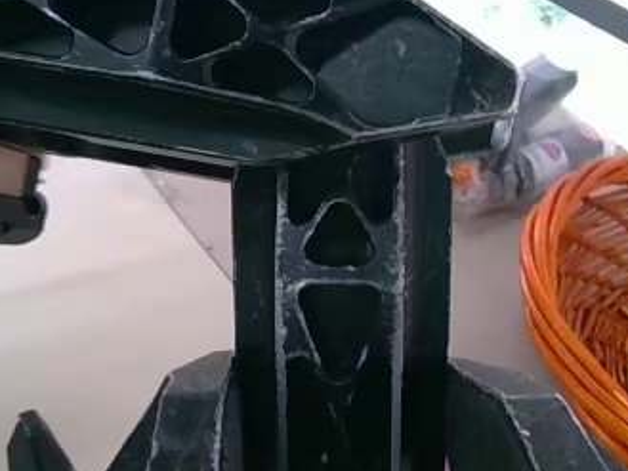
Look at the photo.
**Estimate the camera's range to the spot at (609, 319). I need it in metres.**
0.43 metres.

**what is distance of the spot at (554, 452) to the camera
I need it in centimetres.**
7 centimetres.

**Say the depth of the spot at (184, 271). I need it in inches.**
15 inches.

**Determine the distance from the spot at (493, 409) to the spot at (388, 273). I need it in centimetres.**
2 centimetres.

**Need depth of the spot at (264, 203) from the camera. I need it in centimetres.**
9 centimetres.

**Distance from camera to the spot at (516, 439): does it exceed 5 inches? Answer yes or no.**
No.

